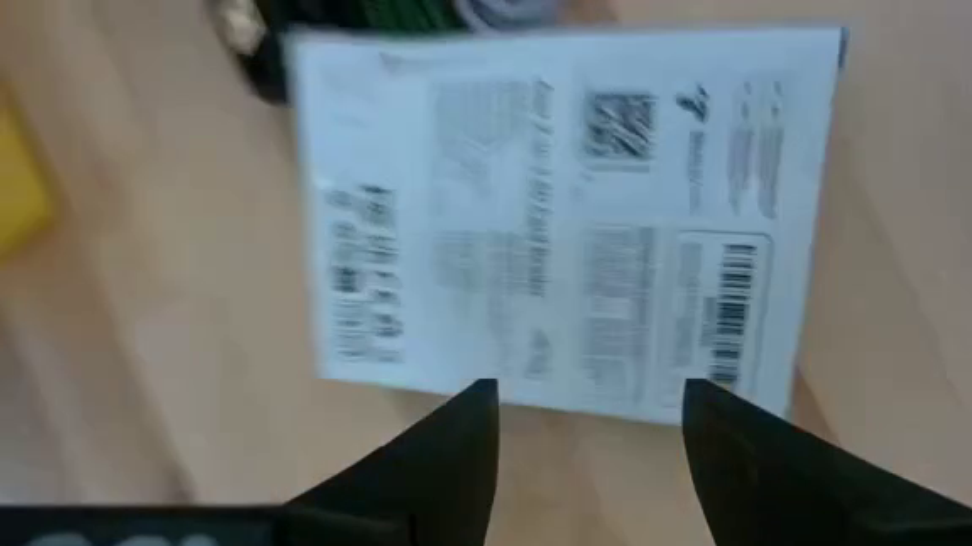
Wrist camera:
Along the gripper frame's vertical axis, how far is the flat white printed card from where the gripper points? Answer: Up by 3.1 cm.
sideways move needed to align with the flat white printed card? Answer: Left by 0.5 cm.
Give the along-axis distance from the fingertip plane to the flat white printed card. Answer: Approx. 2.0 cm.
